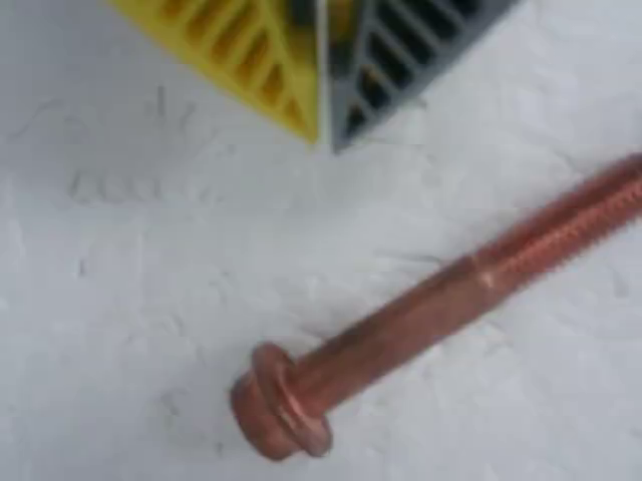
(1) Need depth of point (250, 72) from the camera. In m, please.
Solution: 0.085 m
